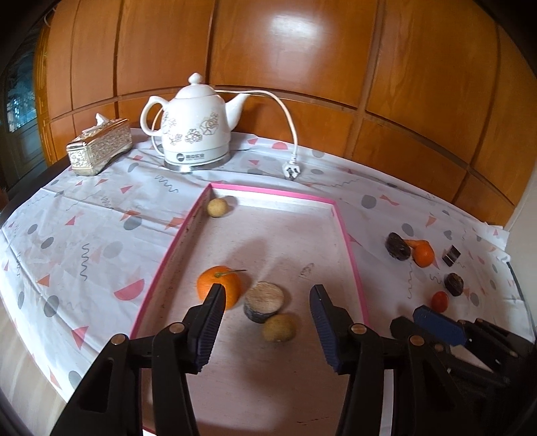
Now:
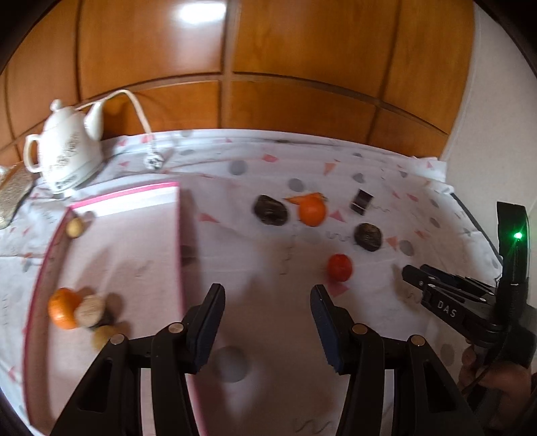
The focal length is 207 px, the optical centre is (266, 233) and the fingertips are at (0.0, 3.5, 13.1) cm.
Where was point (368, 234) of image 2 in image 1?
[456, 282]
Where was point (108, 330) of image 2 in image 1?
[291, 320]
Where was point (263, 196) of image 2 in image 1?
[395, 234]
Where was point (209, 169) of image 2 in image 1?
[345, 196]
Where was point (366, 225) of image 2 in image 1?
[454, 274]
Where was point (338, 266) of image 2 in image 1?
[439, 301]
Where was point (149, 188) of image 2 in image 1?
[303, 197]
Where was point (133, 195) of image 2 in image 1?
[286, 197]
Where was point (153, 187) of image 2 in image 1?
[308, 197]
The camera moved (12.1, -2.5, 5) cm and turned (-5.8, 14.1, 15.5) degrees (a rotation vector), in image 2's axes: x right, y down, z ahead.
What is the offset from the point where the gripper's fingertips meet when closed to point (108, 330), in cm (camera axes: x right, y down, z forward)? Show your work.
Match in image 1: (291, 320)
Lens distortion: too large to triangulate
Depth by eye ~ 11.4 cm
Right of the camera ~ -12.5 cm
Down from the camera ~ 7.7 cm
Offset = (right, down, depth) - fingertips = (-12.5, 7.7, 11.4) - (0.0, 3.5, 13.1) = (-12.5, 4.2, -1.7) cm
If I closed now, would that point be between the fingertips? no
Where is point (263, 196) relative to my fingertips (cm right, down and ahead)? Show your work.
Match in image 1: (395, 234)
Lens distortion: too large to triangulate
Depth by eye ~ 25.9 cm
Right of the camera ~ -0.3 cm
Down from the camera ~ -4.8 cm
Offset = (right, down, depth) - fingertips = (-0.3, -4.8, 25.9) - (0.0, 3.5, 13.1) = (-0.3, -8.3, 12.8) cm
If I closed now, would that point be between the fingertips? no
